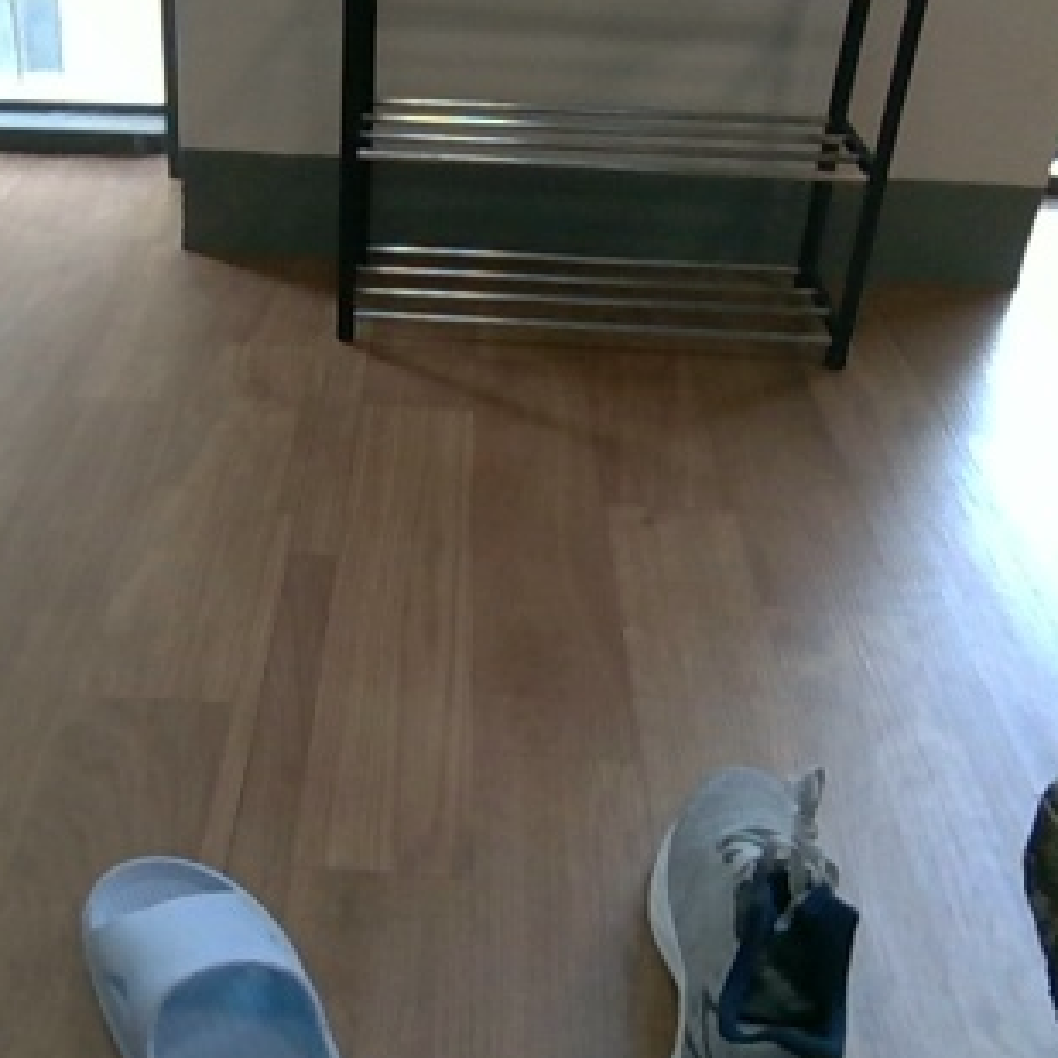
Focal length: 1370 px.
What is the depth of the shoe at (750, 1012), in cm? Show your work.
Real size: about 7.2 cm
Opposite edges: (678, 1009), (842, 1016)
Size in pixels = sqrt((842 - 678)^2 + (1016 - 1009)^2) = 164 px
Depth = focal length * real size / size in pixels = 1370 * 7.2 / 164 = 60.1 cm
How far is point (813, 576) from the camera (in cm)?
101.2
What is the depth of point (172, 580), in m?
0.996
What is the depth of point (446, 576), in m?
1.005
